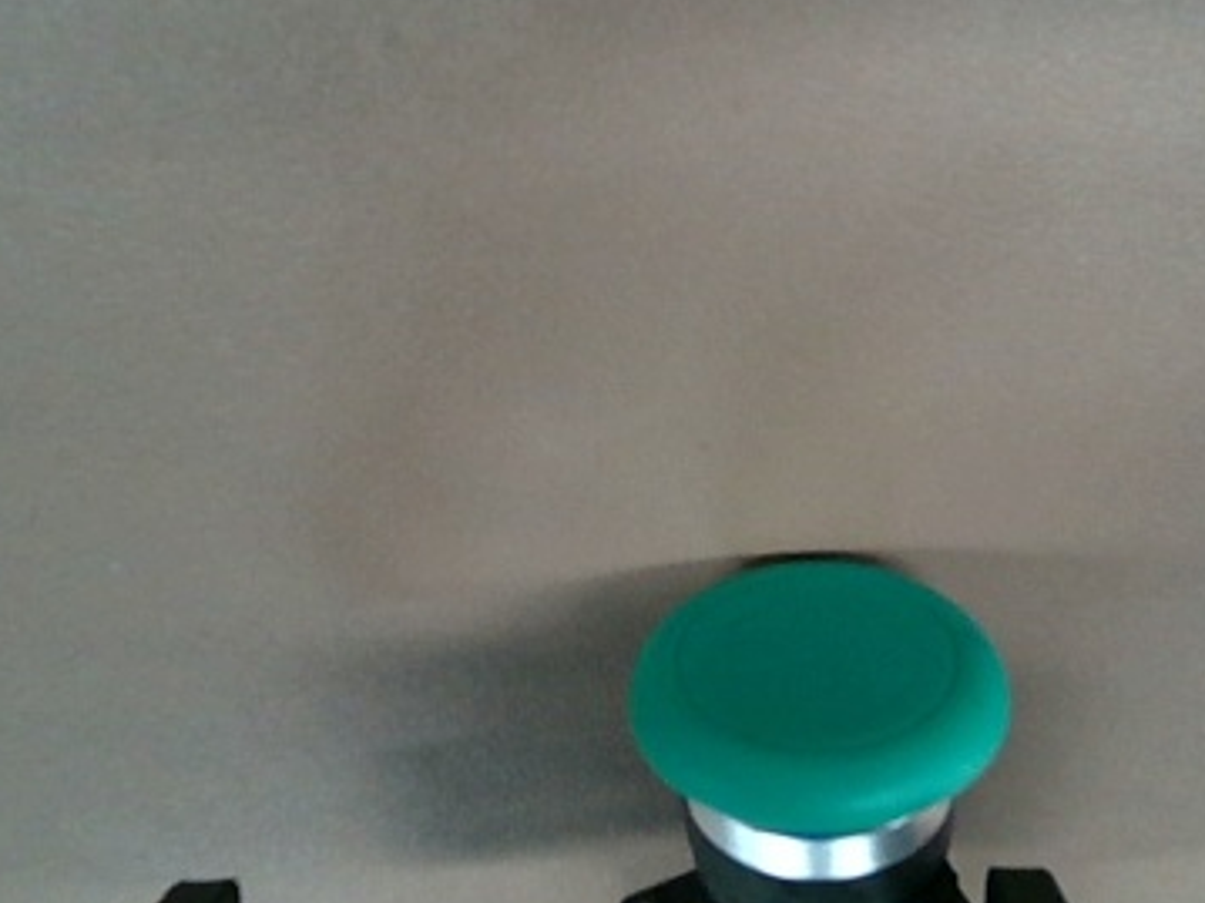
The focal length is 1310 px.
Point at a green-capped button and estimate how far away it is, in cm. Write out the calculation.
Position in the image: (817, 696)
Edge pixels: (632, 698), (1008, 698)
Span in pixels = 1008 - 632 = 376 px
Real span ≈ 3.7 cm
Distance from the camera = focal length × real span / span in pixels = 1310 × 3.7 / 376 = 12.9 cm
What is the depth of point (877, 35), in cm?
11.9
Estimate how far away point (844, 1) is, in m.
0.12
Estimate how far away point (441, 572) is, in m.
0.15
